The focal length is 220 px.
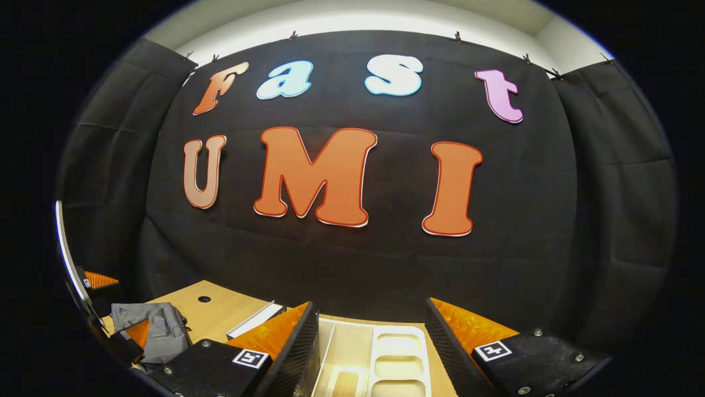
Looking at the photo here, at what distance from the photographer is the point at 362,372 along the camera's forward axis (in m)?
0.332

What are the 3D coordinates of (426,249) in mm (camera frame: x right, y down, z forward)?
(215, 166, 569)

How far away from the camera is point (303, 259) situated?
0.632 metres

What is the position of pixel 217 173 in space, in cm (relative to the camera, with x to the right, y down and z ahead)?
(-48.4, -11.1, 64.7)

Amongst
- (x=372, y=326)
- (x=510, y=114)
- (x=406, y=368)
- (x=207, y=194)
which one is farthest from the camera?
(x=207, y=194)

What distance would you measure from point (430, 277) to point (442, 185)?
317mm

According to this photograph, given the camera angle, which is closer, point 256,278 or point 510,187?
point 510,187

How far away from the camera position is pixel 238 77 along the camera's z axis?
0.660 meters

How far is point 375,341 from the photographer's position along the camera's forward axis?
30.7 centimetres

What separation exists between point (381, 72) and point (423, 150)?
1.124 feet

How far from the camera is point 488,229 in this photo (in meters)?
0.538

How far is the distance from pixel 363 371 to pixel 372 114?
77.7cm

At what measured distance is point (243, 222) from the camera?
0.651 m

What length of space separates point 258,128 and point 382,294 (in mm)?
738

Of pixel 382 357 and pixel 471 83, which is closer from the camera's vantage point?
pixel 382 357

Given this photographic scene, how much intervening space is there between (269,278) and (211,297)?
298 millimetres

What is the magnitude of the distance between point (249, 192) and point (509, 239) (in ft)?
2.819

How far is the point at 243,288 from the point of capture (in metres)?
0.694

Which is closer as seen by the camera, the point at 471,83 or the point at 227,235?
the point at 471,83

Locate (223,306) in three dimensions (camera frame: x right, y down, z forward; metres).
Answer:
(-0.485, 0.435, 0.576)

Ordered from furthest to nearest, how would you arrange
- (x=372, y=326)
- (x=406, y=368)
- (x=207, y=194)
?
(x=207, y=194)
(x=372, y=326)
(x=406, y=368)

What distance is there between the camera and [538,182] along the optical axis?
50.9 centimetres

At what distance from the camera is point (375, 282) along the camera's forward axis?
604 mm
